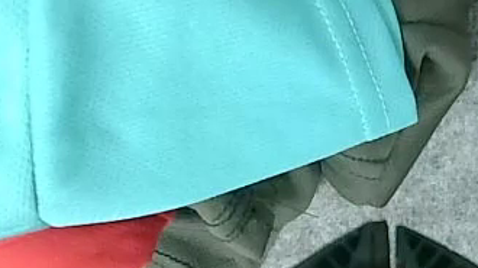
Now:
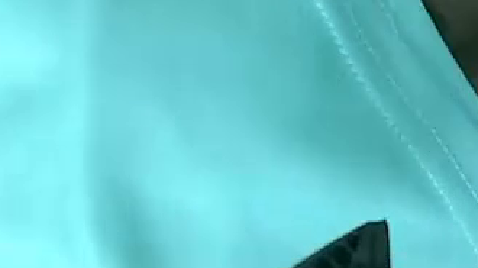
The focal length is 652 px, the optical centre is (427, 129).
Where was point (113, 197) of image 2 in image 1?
out of view
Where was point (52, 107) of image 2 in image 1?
out of view
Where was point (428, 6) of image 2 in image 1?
out of view
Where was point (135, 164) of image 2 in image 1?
out of view
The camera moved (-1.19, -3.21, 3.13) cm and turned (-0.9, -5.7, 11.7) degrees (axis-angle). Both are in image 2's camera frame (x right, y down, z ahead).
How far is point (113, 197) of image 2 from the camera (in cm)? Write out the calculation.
Same point in image 1: out of view, so can't triangulate
Estimated depth ≈ 13.0 cm
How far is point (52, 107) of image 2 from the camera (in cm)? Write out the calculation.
Same point in image 1: out of view, so can't triangulate
Estimated depth ≈ 12.9 cm
